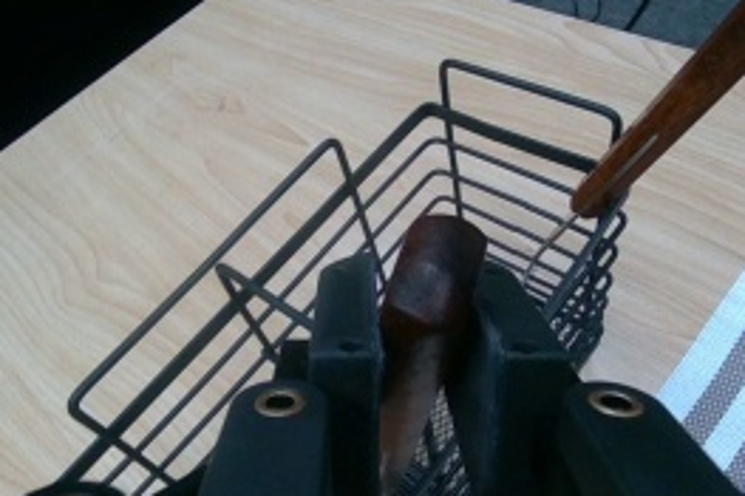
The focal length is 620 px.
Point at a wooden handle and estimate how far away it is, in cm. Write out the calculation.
Pixel: (652, 131)
Edges: (697, 50), (731, 84)
Size in the image = √((731 - 697)² + (84 - 50)²) = 48 px
Real size ≈ 1.1 cm
Distance = focal length × real size / size in the image = 620 × 1.1 / 48 = 14.2 cm
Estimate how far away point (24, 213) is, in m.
0.453
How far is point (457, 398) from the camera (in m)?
0.094
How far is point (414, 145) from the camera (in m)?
0.406
